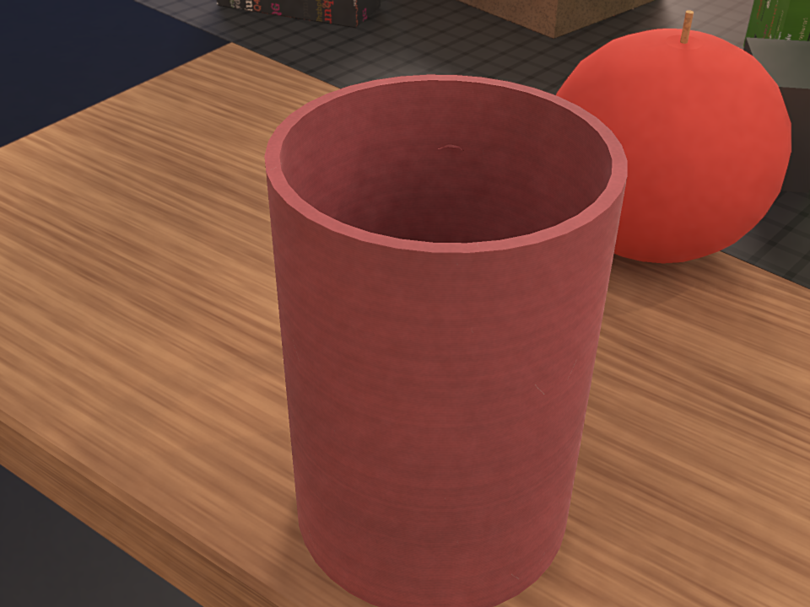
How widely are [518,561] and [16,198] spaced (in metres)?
0.260

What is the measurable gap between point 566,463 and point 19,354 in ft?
0.603

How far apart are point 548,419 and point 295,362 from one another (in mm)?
55

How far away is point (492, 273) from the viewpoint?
0.553 feet

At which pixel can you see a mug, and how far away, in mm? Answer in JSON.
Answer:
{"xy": [440, 333], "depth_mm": 176}

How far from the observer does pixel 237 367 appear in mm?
301

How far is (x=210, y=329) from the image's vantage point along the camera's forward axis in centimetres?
31.7

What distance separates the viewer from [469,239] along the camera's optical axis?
0.807 feet

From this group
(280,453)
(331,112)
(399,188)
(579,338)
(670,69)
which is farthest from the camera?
(670,69)

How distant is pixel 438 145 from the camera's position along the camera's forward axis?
0.230 m

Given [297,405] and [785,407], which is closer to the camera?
[297,405]

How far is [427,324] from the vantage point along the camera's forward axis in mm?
175

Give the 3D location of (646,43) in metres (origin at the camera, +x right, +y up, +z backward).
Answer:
(0.080, 0.086, -0.316)

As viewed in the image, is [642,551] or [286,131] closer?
[286,131]

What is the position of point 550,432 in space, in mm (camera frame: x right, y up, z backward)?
(31, -28, -204)

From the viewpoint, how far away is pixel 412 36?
1.686ft

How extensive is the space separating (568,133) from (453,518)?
89mm

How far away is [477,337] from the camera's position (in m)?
0.177
